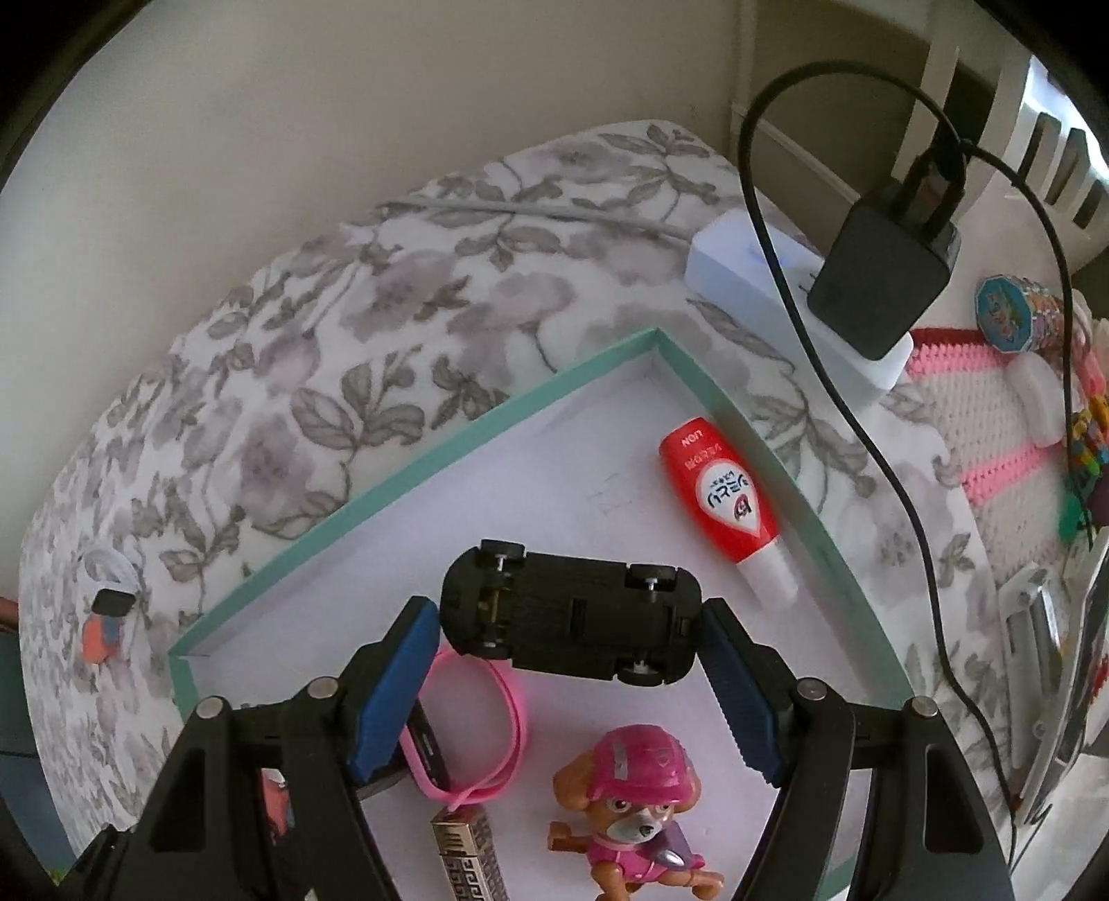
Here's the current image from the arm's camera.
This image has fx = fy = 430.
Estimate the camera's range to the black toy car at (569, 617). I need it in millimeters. 102 millimeters
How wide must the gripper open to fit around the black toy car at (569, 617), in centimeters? 3.1 centimeters
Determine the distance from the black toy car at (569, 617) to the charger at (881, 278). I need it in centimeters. 15.3 centimeters
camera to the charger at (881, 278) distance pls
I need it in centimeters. 10.5 centimeters
